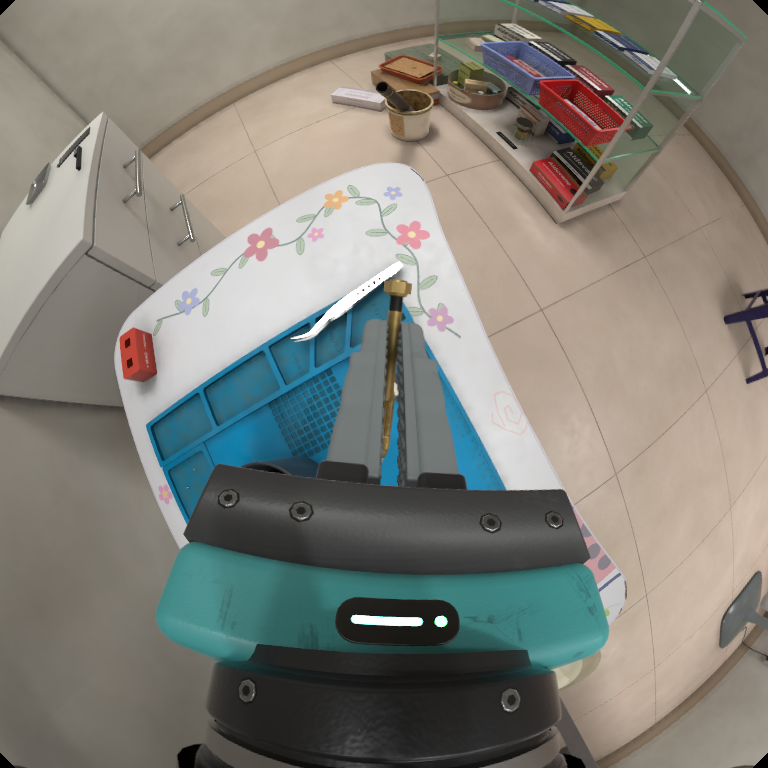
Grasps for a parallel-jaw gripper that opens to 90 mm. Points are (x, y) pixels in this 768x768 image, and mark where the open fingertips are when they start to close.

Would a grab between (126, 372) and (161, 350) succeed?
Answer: Yes

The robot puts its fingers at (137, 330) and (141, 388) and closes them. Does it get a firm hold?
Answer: Yes

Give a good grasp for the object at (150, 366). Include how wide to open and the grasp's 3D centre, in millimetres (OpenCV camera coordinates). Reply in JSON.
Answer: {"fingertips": [[131, 394], [159, 322]], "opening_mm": 89, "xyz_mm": [-269, -29, 289]}

